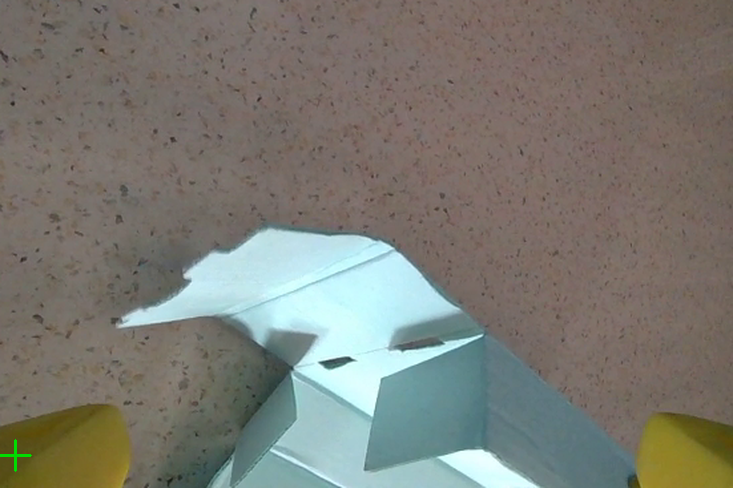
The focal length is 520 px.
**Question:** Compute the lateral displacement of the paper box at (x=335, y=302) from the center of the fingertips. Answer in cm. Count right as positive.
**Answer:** -1.5

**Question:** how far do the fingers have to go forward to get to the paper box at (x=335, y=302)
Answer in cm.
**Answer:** 7.9

